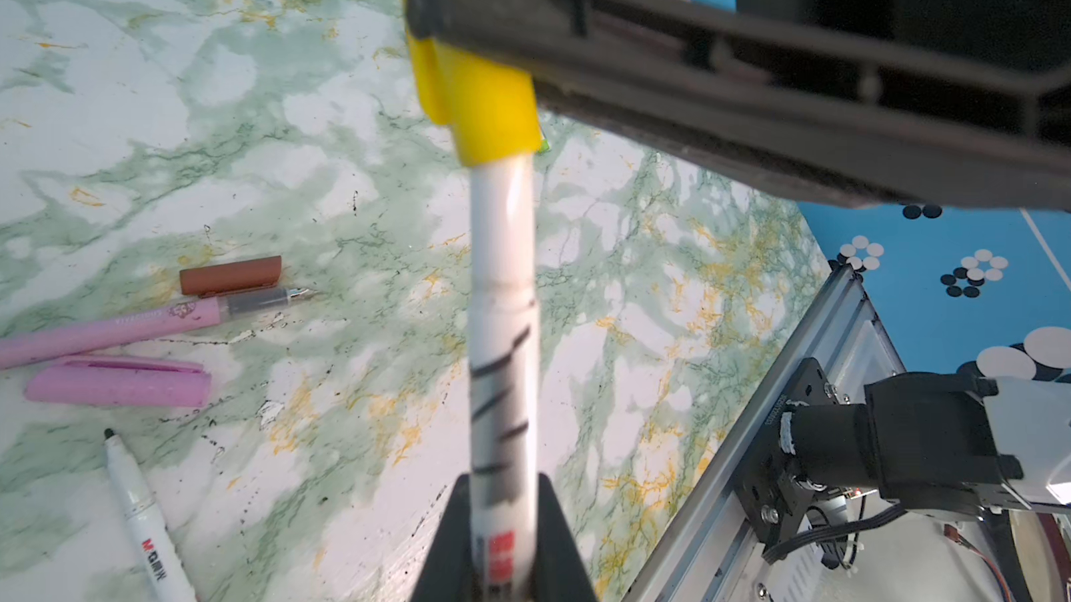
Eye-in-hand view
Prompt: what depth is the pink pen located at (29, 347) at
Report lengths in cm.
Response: 16.9 centimetres

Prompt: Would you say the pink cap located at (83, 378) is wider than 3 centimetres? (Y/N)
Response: N

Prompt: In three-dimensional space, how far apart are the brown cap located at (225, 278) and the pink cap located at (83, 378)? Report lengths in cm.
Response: 5.9 centimetres

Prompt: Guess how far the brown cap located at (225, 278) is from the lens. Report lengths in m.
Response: 0.208 metres

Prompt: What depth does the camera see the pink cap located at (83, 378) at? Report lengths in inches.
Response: 6.8 inches

